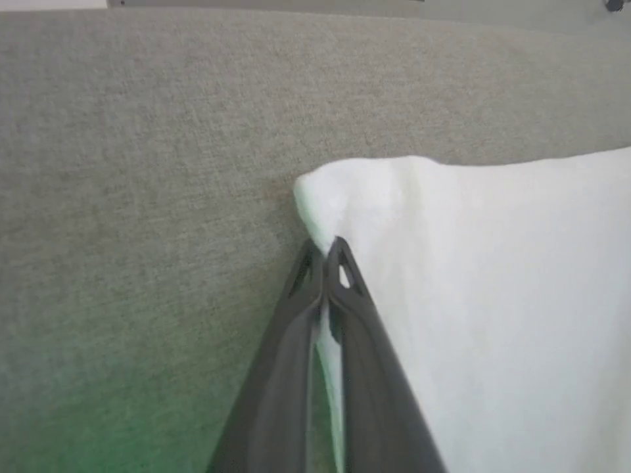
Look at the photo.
### Which of the two, the spot at 108,131 or the spot at 438,54, is further from the camera?
spot at 438,54

### What's the length of the vector from the spot at 108,131 to the spot at 438,54? Answer in mm. Digits only.
151

### Tell me the distance from the viewpoint to the spot at 200,341. Answer in mm. Digits only.
92

### How far is the spot at 88,442 located from the spot at 200,341? Answer in mm. Digits only.
36

### What's the distance from my viewpoint to the spot at 300,106? Answer in mm. Digits only.
120

### In this picture, how far from the camera is the spot at 63,35? Answer in mm. Digits only.
94

### Give an estimate of the distance between the spot at 219,288 and the spot at 63,35. Answer in mm. Digits only.
92

### Looking at this photo, what's the depth of the spot at 88,442? Answer in mm. Digits only.
81

